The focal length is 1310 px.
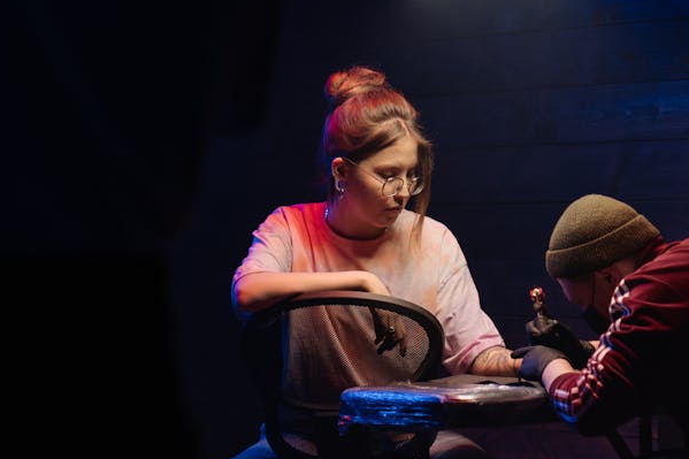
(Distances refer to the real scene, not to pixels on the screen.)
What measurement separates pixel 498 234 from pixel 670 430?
1.10 meters

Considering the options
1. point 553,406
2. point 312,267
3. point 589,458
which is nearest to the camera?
point 553,406

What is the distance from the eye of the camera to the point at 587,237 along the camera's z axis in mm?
2755

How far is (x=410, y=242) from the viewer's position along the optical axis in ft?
11.5

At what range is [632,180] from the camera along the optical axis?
13.1ft

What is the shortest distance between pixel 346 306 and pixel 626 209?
2.85ft

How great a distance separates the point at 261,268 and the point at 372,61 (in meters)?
1.41

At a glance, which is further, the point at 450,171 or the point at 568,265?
the point at 450,171

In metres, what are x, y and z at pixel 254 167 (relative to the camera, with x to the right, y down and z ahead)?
(-0.32, -0.22, 4.72)

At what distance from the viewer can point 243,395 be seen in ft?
15.7

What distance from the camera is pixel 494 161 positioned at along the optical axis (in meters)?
4.26

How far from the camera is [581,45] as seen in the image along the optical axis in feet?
13.5

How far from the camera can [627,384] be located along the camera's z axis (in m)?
2.41

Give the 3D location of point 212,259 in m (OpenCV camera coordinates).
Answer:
(-0.48, 0.11, 4.83)

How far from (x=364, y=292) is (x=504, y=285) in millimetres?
1441

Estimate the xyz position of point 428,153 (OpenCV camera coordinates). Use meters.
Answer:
(0.22, -0.20, 3.39)

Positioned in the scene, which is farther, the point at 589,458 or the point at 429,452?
the point at 589,458

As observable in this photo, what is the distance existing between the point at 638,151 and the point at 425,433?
5.48 ft

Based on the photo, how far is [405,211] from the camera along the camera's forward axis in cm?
364

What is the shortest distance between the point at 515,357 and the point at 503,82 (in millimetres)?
1352

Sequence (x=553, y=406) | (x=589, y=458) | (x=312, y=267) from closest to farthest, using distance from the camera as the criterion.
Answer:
(x=553, y=406) → (x=312, y=267) → (x=589, y=458)

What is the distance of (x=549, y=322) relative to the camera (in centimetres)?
278

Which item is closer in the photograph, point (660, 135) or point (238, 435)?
point (660, 135)
